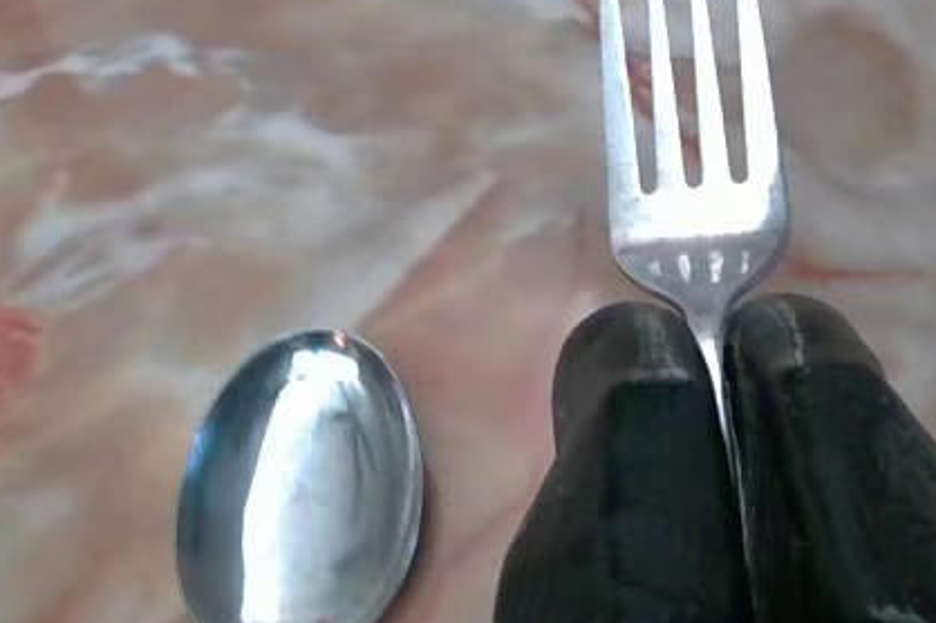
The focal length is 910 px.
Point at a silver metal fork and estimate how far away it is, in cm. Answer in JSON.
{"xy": [704, 240], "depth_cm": 11.7}
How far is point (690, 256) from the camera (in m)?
0.116
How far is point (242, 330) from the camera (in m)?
0.193
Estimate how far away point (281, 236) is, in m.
0.211
